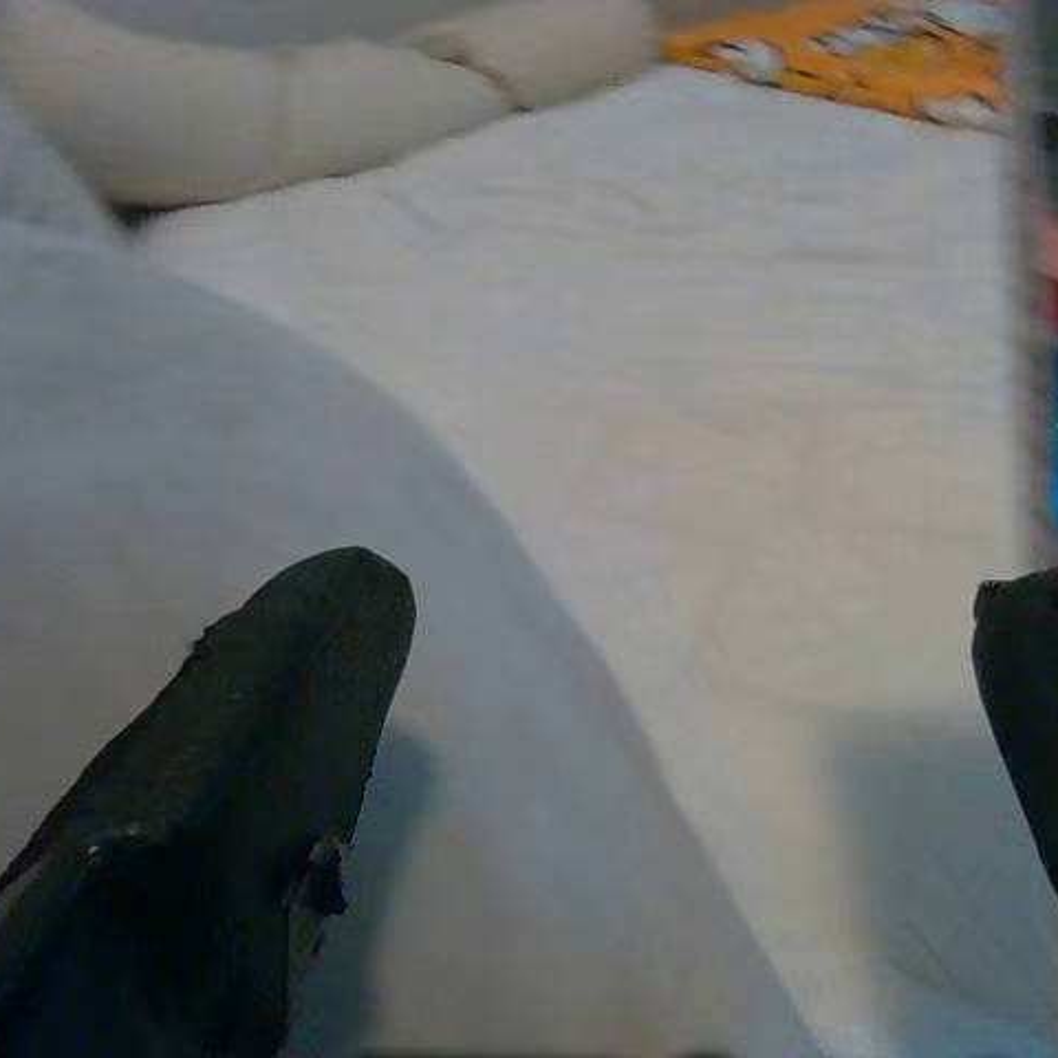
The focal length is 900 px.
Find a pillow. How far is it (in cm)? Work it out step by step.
Position in the image: (173, 122)
Opposite edges: (223, 199), (244, 48)
Span in the image = √((244 − 223)² + (199 − 48)²) = 152 px
Real span ≈ 15.7 cm
Distance = focal length × real span / span in the image = 900 × 15.7 / 152 = 93.0 cm
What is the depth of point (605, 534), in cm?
43.6
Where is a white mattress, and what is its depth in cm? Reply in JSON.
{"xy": [691, 309], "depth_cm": 61.3}
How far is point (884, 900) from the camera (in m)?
0.28
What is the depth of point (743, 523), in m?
0.43
